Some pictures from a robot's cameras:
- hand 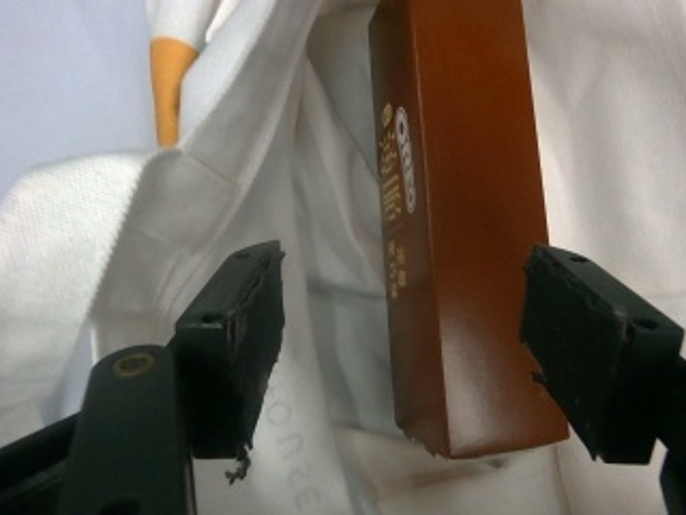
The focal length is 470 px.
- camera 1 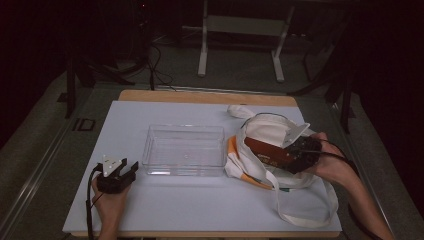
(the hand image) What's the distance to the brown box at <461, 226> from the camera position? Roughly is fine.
Approximately 16 cm.
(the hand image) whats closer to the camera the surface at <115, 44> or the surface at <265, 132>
The surface at <265, 132> is the nearer one.
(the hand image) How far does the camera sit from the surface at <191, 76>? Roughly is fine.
Around 16 cm.
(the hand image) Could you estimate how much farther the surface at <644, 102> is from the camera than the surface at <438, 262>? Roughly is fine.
Roughly 4 cm.
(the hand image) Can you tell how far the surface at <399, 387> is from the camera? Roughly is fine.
20 cm or so.
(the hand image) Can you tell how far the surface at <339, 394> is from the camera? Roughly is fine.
About 21 cm from the camera.
